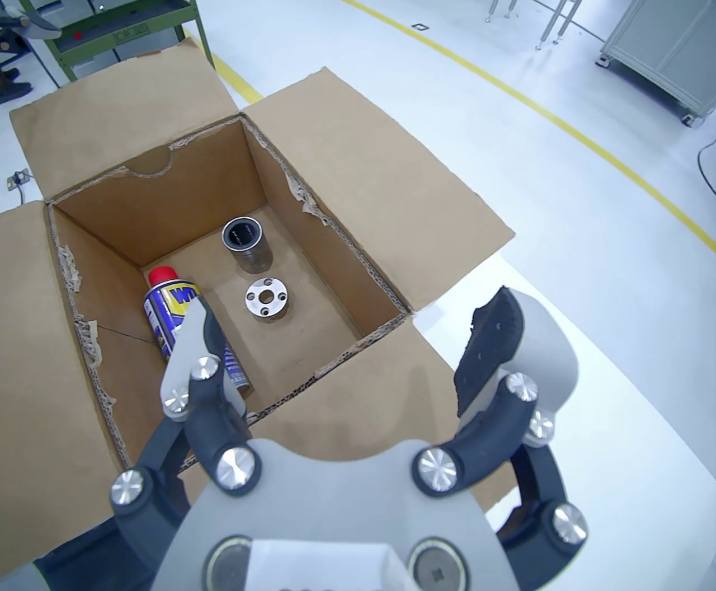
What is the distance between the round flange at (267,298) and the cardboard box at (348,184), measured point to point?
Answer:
Approximately 7.8 inches.
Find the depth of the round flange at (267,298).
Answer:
Approximately 14.8 inches.
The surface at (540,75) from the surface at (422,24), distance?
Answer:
Approximately 41.3 inches.
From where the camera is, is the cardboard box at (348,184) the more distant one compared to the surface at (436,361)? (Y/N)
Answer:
Y.
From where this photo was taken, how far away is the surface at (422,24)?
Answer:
Approximately 81.7 inches.
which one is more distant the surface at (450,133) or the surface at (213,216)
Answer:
The surface at (450,133).
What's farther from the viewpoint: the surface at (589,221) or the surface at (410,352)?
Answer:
The surface at (589,221).
